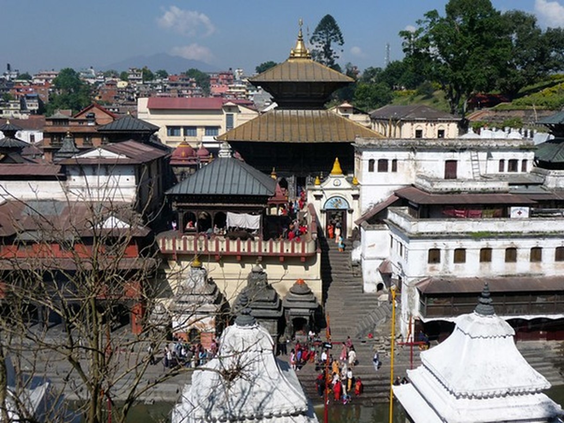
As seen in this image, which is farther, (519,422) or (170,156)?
(170,156)

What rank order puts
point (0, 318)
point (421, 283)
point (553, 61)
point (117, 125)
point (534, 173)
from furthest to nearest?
point (553, 61), point (117, 125), point (534, 173), point (421, 283), point (0, 318)

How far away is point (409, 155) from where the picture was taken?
33.8 meters

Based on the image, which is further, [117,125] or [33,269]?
[117,125]

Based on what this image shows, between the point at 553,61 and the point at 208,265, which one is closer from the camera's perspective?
the point at 208,265

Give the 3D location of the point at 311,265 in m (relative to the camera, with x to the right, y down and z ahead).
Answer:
(1.42, 2.59, 30.50)

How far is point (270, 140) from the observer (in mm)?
38781

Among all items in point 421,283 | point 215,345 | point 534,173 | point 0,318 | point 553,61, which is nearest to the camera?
point 0,318

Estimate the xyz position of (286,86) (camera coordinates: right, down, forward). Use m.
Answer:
(0.27, -8.13, 41.53)

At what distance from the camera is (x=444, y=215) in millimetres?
29000

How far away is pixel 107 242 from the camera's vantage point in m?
27.7

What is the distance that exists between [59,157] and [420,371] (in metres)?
34.4

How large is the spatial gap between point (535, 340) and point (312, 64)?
23.3 metres

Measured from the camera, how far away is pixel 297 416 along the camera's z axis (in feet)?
36.1

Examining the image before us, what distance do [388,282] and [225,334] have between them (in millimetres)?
19678

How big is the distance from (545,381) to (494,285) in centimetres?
1690

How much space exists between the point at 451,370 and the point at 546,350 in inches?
735

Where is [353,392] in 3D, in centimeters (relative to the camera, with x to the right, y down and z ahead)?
(268, 682, 2406)

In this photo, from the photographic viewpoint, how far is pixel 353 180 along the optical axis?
3456cm

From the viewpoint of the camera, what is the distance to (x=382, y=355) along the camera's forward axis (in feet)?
85.8

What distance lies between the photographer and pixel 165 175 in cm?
4303

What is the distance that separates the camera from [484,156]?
34500mm

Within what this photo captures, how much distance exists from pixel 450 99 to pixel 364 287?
3151 centimetres
